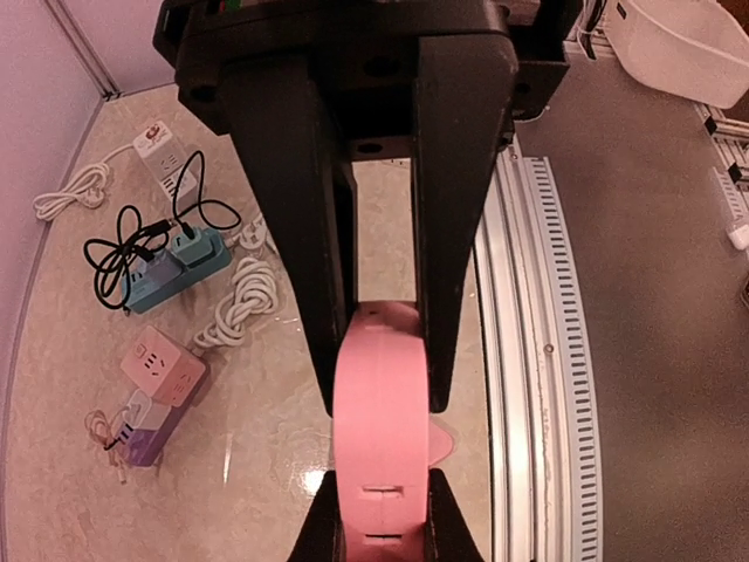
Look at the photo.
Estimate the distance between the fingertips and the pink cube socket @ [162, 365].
Around 14.1 in
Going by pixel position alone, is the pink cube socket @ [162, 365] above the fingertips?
Yes
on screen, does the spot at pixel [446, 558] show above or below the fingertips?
Below
